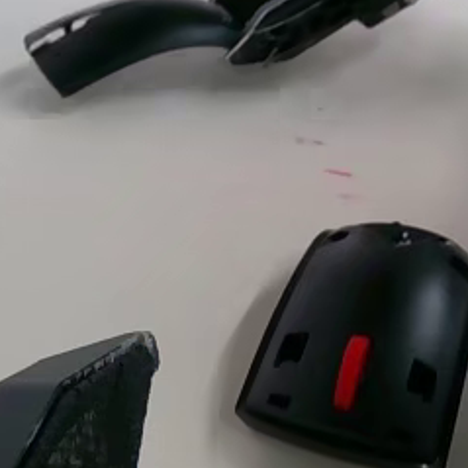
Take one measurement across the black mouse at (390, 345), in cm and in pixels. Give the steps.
Physical size ≈ 5.7 cm
Edge pixels: (272, 315), (467, 366)
Apparent size = √((467 - 272)² + (366 - 315)²) = 202 px
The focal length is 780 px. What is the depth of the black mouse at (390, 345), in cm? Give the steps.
Distance = focal length × physical size / apparent size = 780 × 5.7 / 202 = 22.0 cm
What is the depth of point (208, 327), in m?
0.247
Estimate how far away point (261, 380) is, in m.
0.207
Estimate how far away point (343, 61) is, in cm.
41.3
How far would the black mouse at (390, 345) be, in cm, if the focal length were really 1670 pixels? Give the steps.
Distance = focal length × physical size / apparent size = 1670 × 5.7 / 202 = 47.1 cm
